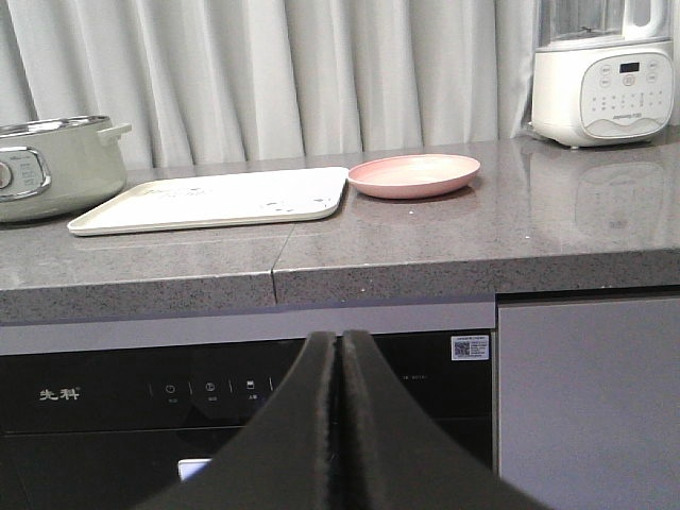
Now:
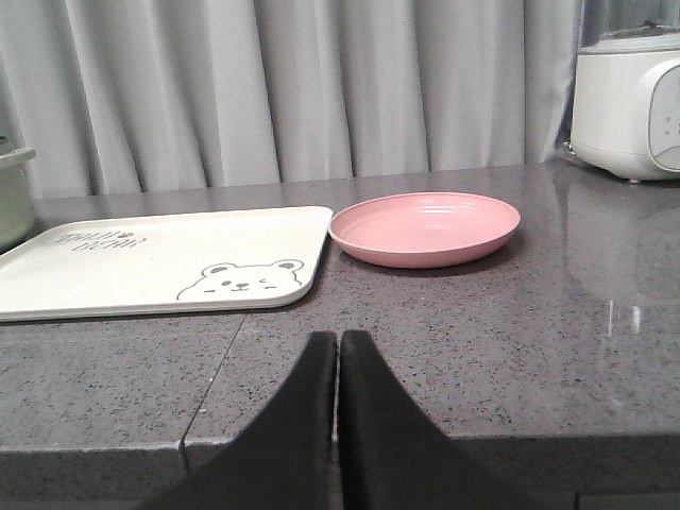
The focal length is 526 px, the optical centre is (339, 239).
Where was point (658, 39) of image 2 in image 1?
[590, 40]
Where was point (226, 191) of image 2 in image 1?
[261, 163]
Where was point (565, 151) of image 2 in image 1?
[529, 129]
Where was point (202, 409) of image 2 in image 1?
[279, 259]
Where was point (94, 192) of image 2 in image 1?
[155, 166]
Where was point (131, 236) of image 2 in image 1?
[199, 189]
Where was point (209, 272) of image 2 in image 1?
[265, 205]
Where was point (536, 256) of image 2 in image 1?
[489, 190]
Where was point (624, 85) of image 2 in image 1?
[563, 75]
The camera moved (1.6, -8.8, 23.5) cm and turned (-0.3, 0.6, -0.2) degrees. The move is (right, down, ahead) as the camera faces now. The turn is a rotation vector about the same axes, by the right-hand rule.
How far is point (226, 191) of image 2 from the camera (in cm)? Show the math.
In image 1: (261, 163)
Lens distortion: small
With the camera's turn undone = (261, 163) rotated by (0.3, -0.6, 0.2) degrees = (256, 160)
Shift in y = 160 − 191 = -31 px
Pixels from centre = 160 − 239 = -79 px
Depth = (focal length × move down − pixels from centre × move ahead) ÷ shift = (526 × (-8.8) − (-79) × 23.5) ÷ (-31) = (-4628.8 − (-1856.5)) ÷ (-31) = -2772.3 ÷ (-31) = 89.4 cm
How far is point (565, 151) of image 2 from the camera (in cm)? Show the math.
In image 1: (529, 129)
Lens distortion: small
With the camera's turn undone = (529, 129) rotated by (0.3, -0.6, 0.2) degrees = (523, 127)
Shift in x = 523 − 565 = -42 px
Pixels from centre = 523 − 339 = 184 px
Depth = (focal length × move right − pixels from centre × move ahead) ÷ shift = (526 × 1.6 − 184 × 23.5) ÷ (-42) = (841.6 − 4324) ÷ (-42) = -3482.4 ÷ (-42) = 82.9 cm
